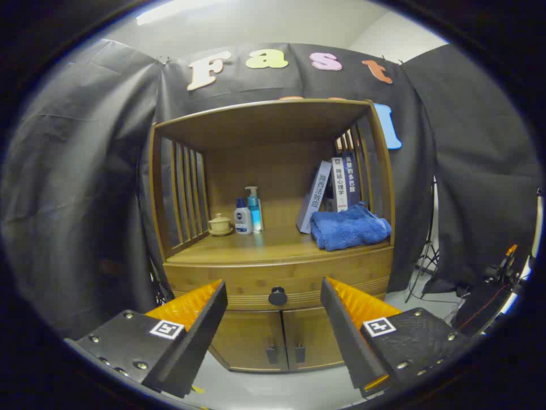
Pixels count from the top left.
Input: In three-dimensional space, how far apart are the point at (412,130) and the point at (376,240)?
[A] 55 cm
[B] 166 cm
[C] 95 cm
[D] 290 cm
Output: C
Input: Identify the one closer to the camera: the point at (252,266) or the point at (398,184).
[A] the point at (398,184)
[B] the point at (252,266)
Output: B
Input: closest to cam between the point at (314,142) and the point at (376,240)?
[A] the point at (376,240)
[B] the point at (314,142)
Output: A
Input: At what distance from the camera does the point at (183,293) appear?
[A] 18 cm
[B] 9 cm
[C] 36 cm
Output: C
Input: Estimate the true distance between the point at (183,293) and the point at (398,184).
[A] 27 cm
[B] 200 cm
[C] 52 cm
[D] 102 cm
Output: D
